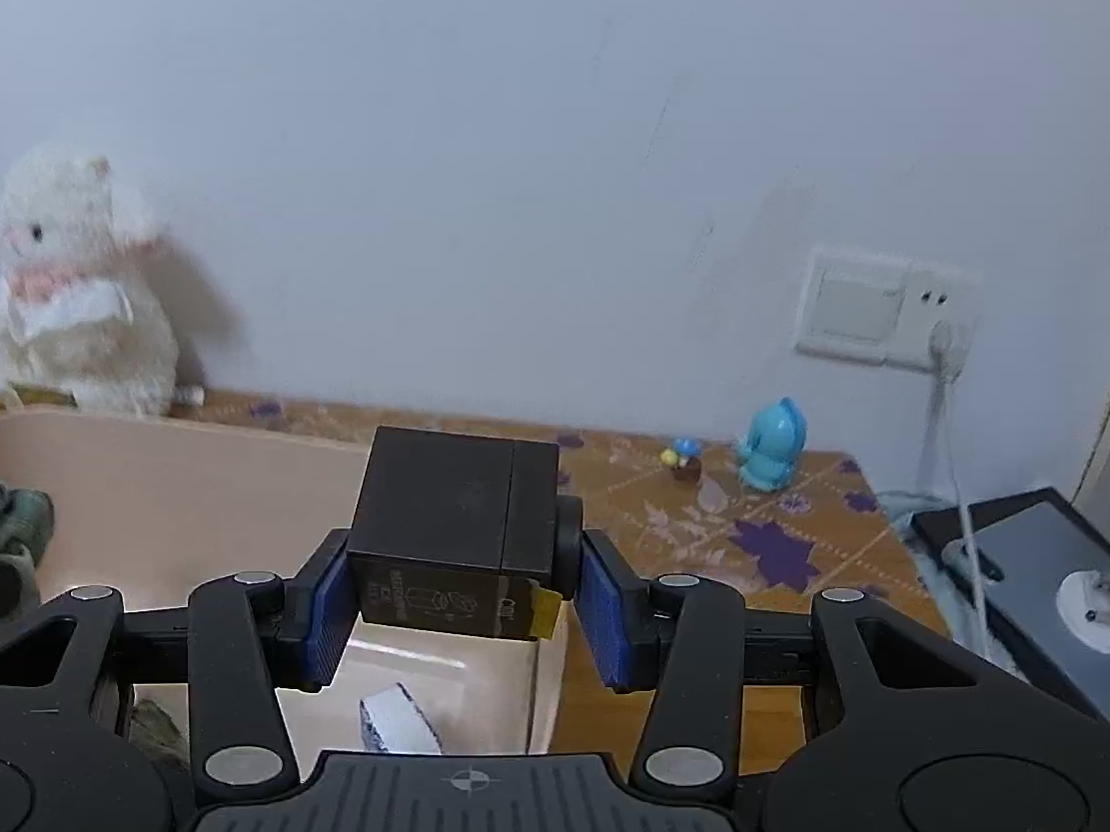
To grasp the small black box, the gripper must open about 1.4 in.
The estimated distance from the small black box at column 454, row 529 to the beige plastic bin at column 165, row 506 is 11.1 in.
Checking the beige plastic bin against the small black box, the one with less depth is the small black box.
